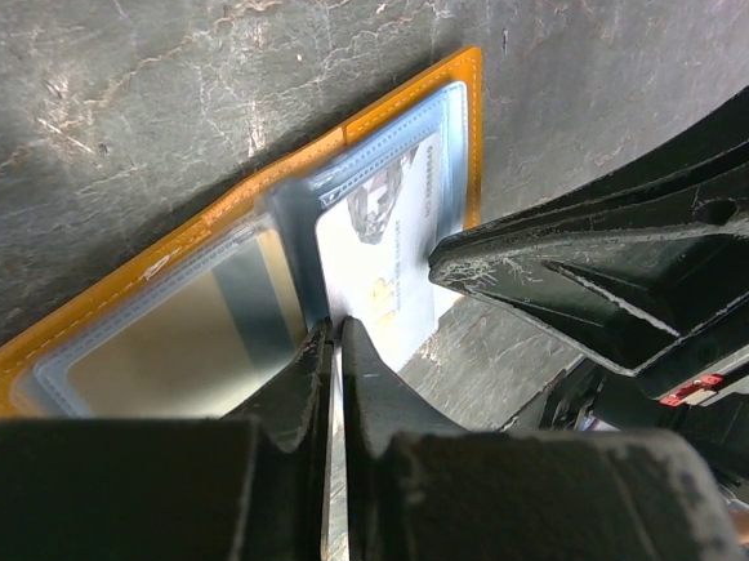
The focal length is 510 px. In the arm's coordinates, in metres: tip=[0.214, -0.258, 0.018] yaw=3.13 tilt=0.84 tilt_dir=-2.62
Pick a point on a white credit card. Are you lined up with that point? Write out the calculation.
White credit card: at (388, 259)
Going straight down, the gripper lands at: (309, 317)
Gap right in the picture ≈ 0.021 m
Gap up in the picture ≈ 0.017 m
Picture right, in the arm's axes = (cos(yaw), sin(yaw)) = (cos(3.13), sin(3.13)) = (-1.000, 0.012)
Picture up, in the arm's axes = (-sin(yaw), cos(yaw)) = (-0.012, -1.000)
Move = gap right · picture right + gap up · picture up = 0.021 · (-1.000, 0.012) + 0.017 · (-0.012, -1.000) = (-0.021, -0.017) m
Target = tip + move = (0.214, -0.258) + (-0.021, -0.017) = (0.193, -0.275) m
Length of the move = √((-0.021)² + (-0.017)²) = 0.027 m
Lined up (within 0.02 m)? 0.027 ≥ 0.02, so no
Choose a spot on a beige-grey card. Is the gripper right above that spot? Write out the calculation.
Beige-grey card: at (170, 343)
Going straight down, the gripper lands at: (309, 317)
Gap right in the picture ≈ -0.047 m
Gap up in the picture ≈ 0.016 m, after correcting for the viewing angle (in raw pixels, the point is below the landing spot)
Picture right, in the arm's axes = (cos(yaw), sin(yaw)) = (cos(3.13), sin(3.13)) = (-1.000, 0.012)
Picture up, in the arm's axes = (-sin(yaw), cos(yaw)) = (-0.012, -1.000)
Move = gap right · picture right + gap up · picture up = -0.047 · (-1.000, 0.012) + 0.016 · (-0.012, -1.000) = (0.047, -0.017) m
Target = tip + move = (0.214, -0.258) + (0.047, -0.017) = (0.261, -0.275) m
Length of the move = √(0.047² + (-0.017)²) = 0.050 m
Lined up (within 0.02 m)? 0.050 ≥ 0.02, so no
